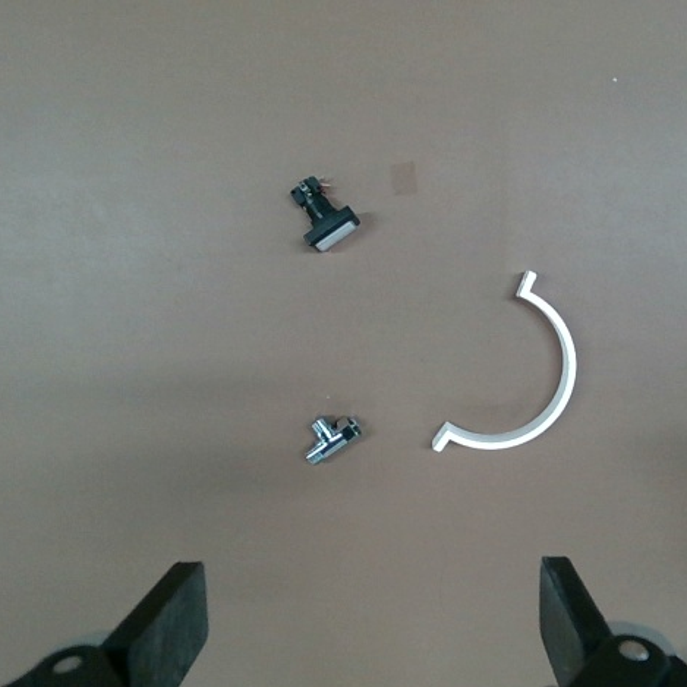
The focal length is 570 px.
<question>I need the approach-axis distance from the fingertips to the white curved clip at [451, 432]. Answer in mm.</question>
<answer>387 mm</answer>
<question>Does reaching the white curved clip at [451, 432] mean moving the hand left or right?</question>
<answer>right</answer>
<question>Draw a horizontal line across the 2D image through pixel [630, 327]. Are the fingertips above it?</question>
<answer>no</answer>
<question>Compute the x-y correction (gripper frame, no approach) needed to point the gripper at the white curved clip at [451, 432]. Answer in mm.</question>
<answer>right: 49 mm / down: 45 mm</answer>
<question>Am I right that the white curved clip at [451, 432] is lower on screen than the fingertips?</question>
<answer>no</answer>
